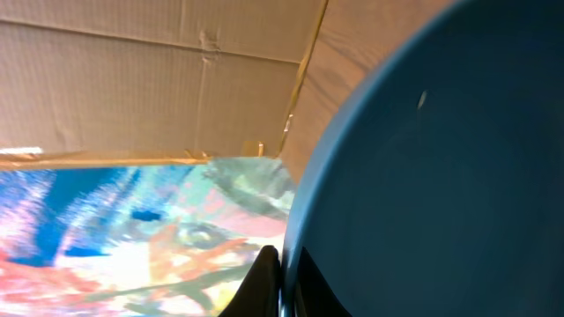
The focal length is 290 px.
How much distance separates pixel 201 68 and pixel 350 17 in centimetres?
24.0

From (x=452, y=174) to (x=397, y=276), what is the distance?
56 mm

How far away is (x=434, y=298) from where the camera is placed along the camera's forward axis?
5.87 inches

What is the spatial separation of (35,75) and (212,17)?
9.87 inches

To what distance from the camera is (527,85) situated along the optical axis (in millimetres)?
129

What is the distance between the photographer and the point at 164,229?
25.66 inches

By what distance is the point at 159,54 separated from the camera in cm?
41.9

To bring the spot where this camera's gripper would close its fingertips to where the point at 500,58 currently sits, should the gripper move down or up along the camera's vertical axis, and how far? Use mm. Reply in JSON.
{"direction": "up", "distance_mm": 76}

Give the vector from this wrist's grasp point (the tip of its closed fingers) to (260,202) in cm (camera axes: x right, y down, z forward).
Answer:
(-5.8, 7.5, 62.0)

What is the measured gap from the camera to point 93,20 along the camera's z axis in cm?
36.7

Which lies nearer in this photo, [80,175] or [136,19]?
[136,19]

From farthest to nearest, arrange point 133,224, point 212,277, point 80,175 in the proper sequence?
point 212,277 → point 133,224 → point 80,175

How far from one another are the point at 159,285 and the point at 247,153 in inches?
18.94

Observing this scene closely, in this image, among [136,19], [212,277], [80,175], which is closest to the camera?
[136,19]

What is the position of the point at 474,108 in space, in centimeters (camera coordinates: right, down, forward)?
(8.7, -2.3, 12.9)

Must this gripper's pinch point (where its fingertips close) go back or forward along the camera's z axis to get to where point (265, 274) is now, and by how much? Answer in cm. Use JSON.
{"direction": "back", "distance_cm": 2.4}

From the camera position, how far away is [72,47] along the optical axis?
0.376 meters

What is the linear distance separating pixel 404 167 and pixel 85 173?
54.8cm

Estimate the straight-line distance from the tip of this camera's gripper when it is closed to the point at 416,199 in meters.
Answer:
0.075

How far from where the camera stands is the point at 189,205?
636mm

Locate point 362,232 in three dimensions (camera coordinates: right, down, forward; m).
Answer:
(0.035, 0.032, 0.126)

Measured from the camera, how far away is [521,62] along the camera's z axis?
0.123 meters

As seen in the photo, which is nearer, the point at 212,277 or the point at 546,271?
the point at 546,271

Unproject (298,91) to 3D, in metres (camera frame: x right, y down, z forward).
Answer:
(0.027, -0.128, 0.543)

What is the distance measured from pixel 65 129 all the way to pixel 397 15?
498 millimetres

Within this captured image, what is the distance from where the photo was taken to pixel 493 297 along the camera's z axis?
16.3 centimetres

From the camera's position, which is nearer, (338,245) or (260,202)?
(338,245)
